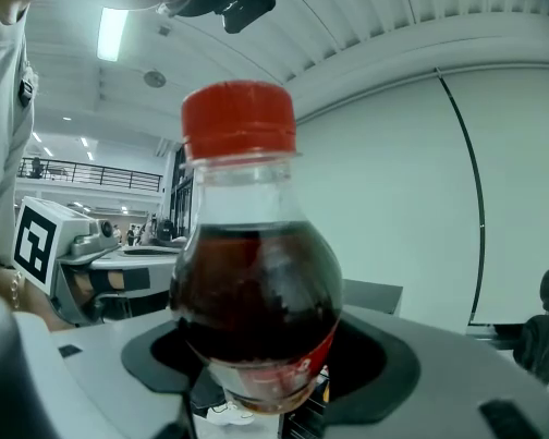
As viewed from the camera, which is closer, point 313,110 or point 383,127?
point 383,127

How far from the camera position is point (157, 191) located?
585.0cm

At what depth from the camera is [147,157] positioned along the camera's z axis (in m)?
5.562

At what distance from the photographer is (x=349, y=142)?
4.176ft

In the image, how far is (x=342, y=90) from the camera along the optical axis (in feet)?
3.883

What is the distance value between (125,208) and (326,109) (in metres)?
7.871

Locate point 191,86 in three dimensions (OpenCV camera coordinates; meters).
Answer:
(-0.850, -1.410, 1.338)

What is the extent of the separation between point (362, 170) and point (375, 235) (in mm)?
512

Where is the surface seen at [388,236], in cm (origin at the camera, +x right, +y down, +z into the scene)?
(81.1, 11.9, 105.2)

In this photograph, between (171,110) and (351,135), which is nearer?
(351,135)

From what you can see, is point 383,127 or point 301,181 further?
point 301,181

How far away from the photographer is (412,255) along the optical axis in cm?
92.6

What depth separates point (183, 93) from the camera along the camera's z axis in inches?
55.15

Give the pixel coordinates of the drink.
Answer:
(259, 295)

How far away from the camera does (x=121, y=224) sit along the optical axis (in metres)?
4.908

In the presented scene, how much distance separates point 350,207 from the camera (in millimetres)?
1265

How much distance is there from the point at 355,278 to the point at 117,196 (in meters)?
8.060

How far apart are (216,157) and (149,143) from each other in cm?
772.7
